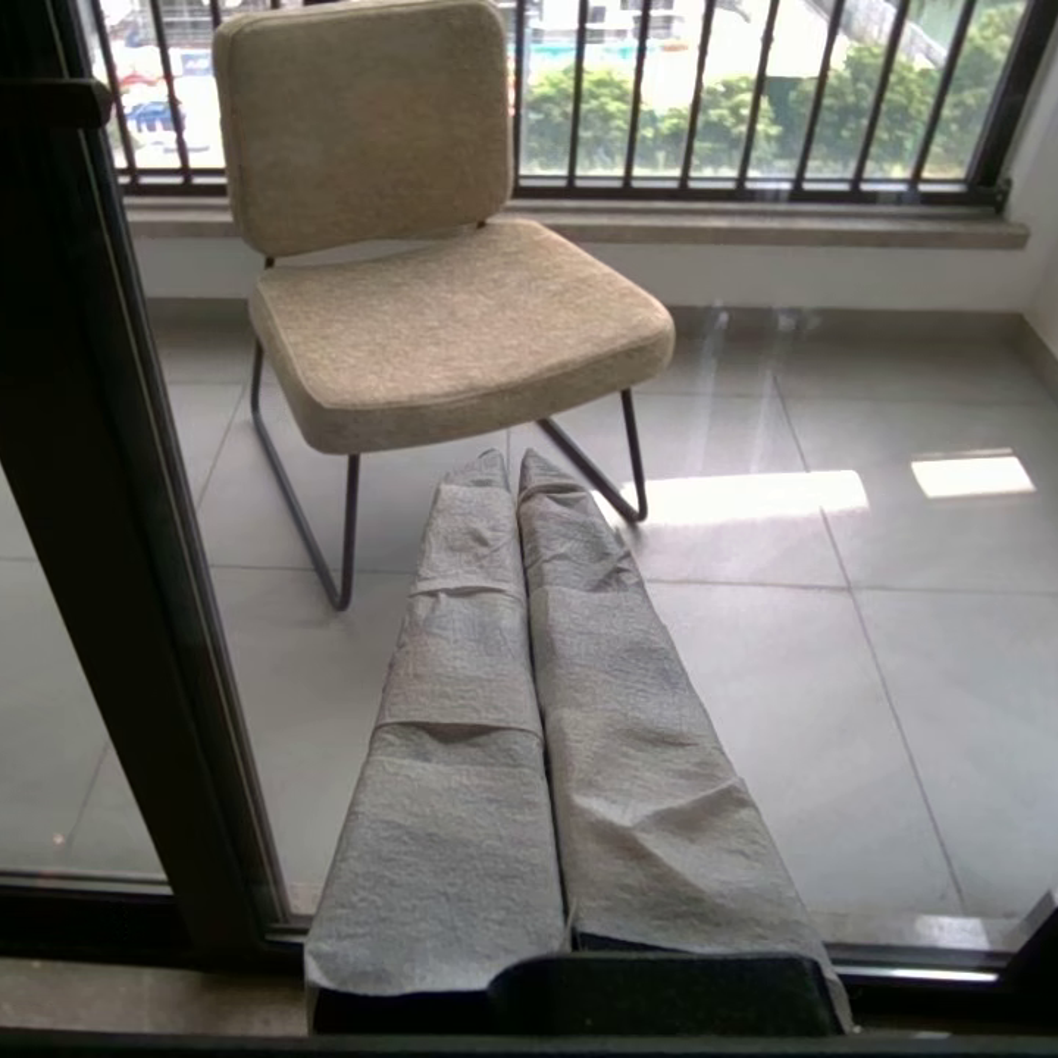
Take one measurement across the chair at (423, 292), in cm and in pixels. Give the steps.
True span ≈ 60.3 cm
Opposite edges: (251, 316), (609, 267)
Span in the image = √((609 − 251)² + (316 − 267)²) = 361 px
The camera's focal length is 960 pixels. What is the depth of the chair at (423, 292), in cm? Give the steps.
Distance from the camera = focal length × true span / span in the image = 960 × 60.3 / 361 = 160.4 cm
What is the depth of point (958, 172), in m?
2.03
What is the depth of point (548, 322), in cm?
148.3
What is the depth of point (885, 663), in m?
1.47
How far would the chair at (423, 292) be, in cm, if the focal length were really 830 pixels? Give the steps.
Distance from the camera = focal length × true span / span in the image = 830 × 60.3 / 361 = 138.6 cm
